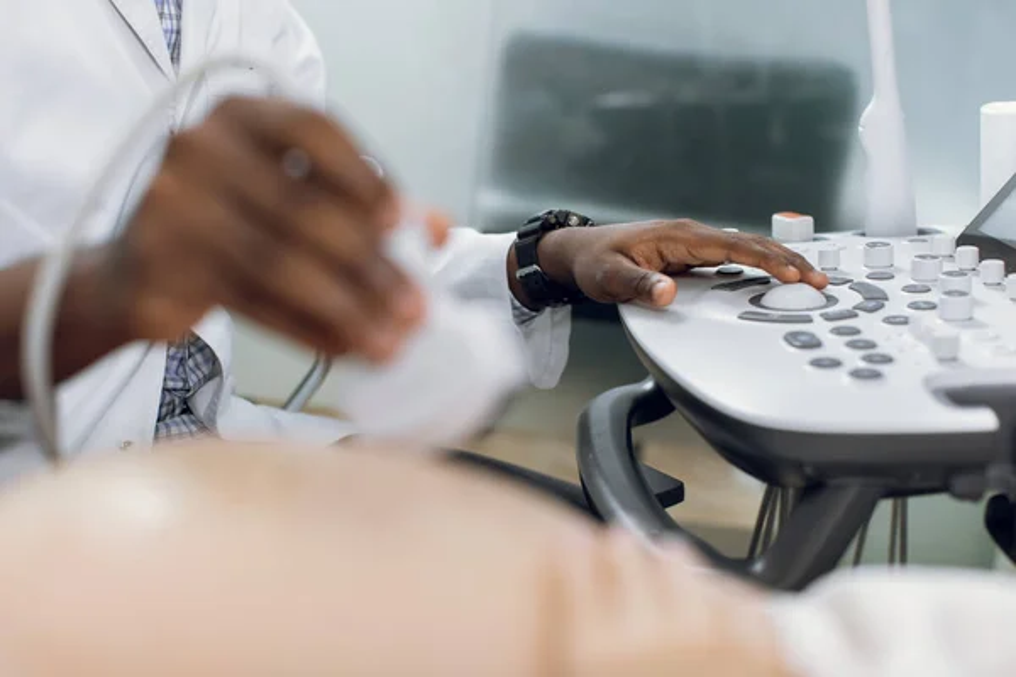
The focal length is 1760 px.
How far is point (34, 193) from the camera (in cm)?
124.1
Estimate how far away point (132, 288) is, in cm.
77.6
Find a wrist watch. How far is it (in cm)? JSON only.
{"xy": [532, 258], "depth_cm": 134.0}
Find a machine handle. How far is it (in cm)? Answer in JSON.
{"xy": [649, 518], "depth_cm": 102.4}
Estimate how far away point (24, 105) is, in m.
1.248
